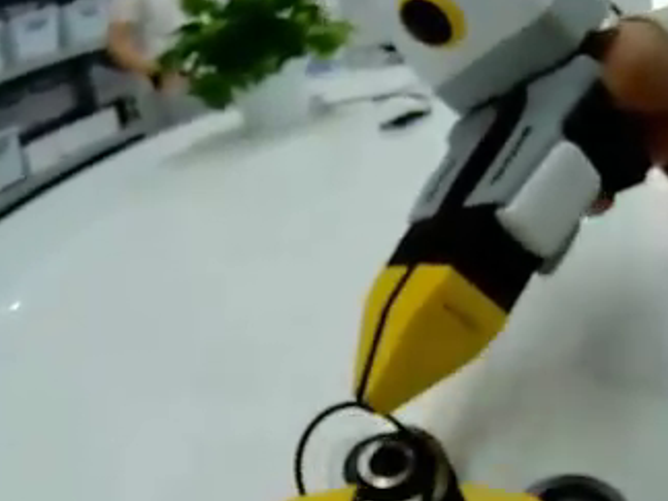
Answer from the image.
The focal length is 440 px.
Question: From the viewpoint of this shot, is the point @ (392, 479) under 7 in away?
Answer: yes

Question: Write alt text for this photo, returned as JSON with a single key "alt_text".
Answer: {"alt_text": "A blurry close-up of a grey, black and yellow device with a pointed yellow tip over a white table, with a leafy green plant and shelves in the background."}

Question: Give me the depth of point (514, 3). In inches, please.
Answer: 4.7

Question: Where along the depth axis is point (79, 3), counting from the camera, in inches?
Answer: 66.6

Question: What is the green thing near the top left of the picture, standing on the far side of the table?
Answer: A leafy potted plant

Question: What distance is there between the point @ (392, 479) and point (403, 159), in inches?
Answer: 16.3

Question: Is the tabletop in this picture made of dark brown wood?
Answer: No, the tabletop is white.

